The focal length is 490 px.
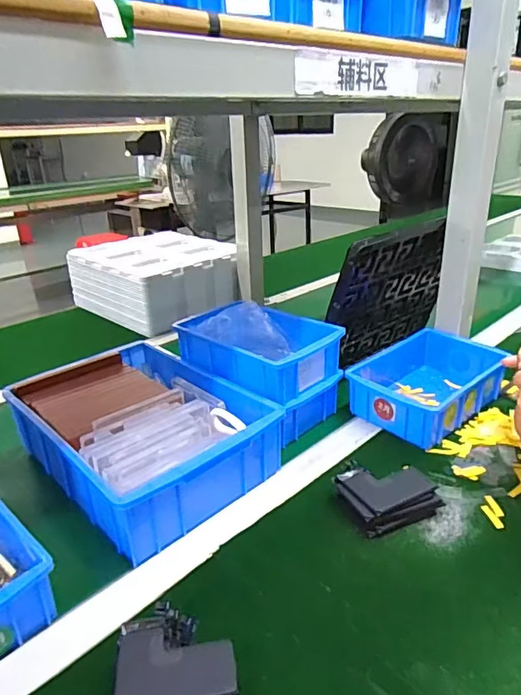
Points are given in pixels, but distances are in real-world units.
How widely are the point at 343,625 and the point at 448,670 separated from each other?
78 millimetres

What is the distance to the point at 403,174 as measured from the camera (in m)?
1.885

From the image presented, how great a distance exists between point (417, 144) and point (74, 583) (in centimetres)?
182.9

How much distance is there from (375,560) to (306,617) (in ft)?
0.274

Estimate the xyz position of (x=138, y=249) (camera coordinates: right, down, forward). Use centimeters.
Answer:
(-27.4, -22.0, 110.5)

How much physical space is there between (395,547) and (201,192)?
129.6 cm

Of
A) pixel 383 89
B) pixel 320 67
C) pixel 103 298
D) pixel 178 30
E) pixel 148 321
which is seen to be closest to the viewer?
pixel 178 30

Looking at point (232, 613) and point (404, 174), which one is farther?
point (404, 174)

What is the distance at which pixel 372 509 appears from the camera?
457mm

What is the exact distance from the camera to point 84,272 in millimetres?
1020

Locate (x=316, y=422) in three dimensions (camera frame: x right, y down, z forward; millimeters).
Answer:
(72, 96, 632)

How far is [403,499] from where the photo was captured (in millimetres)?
470

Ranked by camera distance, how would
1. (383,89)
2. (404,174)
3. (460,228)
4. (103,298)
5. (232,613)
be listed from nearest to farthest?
(232,613)
(383,89)
(460,228)
(103,298)
(404,174)

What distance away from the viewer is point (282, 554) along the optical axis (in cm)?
45.5

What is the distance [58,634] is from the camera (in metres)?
0.388

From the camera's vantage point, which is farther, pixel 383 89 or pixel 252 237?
pixel 252 237

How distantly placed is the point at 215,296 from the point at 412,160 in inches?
48.61

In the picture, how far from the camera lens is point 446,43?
1.864 ft

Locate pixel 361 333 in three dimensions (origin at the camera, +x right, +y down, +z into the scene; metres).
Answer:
(0.150, -0.021, 0.731)

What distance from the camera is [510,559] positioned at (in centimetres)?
43.6

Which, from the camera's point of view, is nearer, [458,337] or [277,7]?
[277,7]

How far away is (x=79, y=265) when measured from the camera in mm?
1024

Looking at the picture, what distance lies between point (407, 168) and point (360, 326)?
1403 mm
